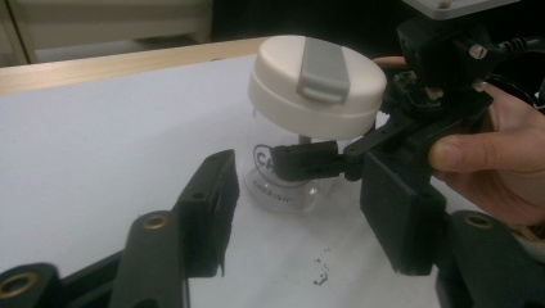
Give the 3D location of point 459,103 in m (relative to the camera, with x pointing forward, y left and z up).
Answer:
(0.151, -0.103, 0.028)

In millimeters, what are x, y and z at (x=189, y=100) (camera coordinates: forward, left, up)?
(311, 91, 59)

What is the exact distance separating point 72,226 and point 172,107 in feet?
0.512

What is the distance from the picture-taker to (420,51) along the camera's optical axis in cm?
14.4

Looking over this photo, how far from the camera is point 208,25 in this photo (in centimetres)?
175.9

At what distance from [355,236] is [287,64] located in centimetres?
14.3

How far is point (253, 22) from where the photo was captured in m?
1.310

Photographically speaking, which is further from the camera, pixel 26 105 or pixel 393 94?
pixel 26 105

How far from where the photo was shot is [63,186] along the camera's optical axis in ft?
0.635

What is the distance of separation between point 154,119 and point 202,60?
0.215 m

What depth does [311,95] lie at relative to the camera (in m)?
0.138

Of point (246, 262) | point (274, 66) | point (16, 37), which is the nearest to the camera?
point (274, 66)

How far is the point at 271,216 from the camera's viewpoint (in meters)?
0.214

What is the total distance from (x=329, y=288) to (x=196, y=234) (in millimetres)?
138

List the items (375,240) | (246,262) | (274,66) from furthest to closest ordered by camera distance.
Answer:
1. (375,240)
2. (246,262)
3. (274,66)

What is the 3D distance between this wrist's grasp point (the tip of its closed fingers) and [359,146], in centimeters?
5.9

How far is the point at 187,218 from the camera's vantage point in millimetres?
72

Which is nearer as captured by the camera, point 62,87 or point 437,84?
point 437,84

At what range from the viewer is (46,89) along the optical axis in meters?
0.272

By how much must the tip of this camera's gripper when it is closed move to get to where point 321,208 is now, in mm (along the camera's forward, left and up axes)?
(119, -31, -39)

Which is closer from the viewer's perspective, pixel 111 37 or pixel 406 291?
pixel 406 291

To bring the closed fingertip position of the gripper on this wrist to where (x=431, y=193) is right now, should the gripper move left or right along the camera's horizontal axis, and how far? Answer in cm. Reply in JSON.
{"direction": "right", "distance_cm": 3.1}

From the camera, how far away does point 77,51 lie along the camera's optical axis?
1.609m

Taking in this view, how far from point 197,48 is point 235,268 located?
1.369 ft

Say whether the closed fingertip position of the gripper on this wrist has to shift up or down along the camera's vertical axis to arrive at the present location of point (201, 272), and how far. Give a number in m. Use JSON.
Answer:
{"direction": "down", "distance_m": 0.025}

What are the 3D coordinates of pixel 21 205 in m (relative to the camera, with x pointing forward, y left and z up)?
(0.176, 0.160, -0.034)

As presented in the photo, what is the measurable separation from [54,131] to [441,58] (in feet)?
0.937
